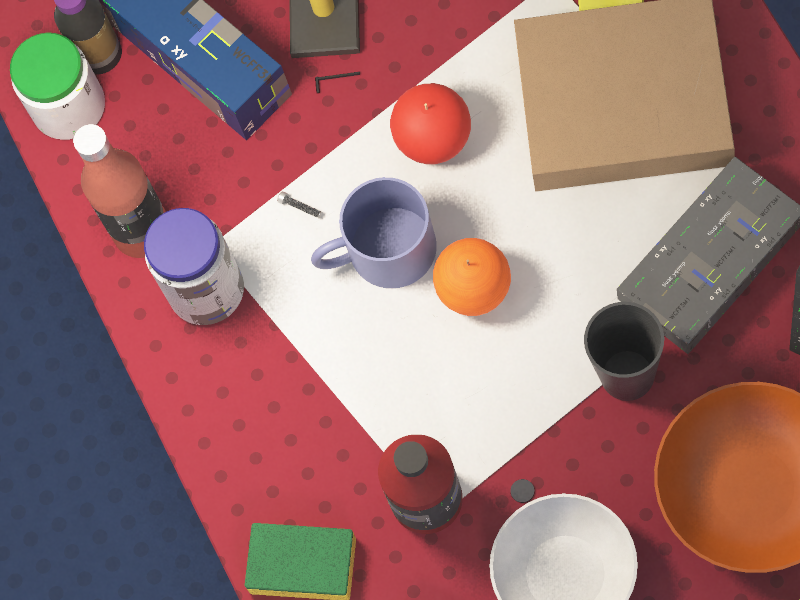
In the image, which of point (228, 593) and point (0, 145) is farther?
point (0, 145)

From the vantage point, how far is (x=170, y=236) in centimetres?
242.7

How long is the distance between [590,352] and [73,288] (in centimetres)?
116.4

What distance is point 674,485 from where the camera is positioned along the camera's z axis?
2410 mm

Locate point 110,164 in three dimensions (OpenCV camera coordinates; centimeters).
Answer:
(-26.9, -12.6, 239.6)

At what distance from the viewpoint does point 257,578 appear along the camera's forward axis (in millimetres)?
2419

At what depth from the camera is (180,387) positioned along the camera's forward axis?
8.273 ft

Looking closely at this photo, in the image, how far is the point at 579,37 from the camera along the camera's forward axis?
254.6 centimetres

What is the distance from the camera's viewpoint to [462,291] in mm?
2454

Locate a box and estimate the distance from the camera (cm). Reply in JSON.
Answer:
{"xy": [712, 253], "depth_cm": 247.0}

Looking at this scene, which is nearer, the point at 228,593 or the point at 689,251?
the point at 689,251

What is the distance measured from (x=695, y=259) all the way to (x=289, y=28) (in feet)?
1.613

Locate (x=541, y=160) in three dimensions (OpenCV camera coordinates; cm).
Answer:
(13.7, -13.5, 250.7)

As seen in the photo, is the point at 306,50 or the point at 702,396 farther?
the point at 306,50

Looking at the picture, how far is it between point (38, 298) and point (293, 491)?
0.999 meters

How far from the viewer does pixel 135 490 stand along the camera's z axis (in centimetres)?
327.8

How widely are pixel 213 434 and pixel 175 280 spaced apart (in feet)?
0.561

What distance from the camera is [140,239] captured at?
8.293 ft

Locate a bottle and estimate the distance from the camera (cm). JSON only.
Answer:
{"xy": [117, 190], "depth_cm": 242.8}
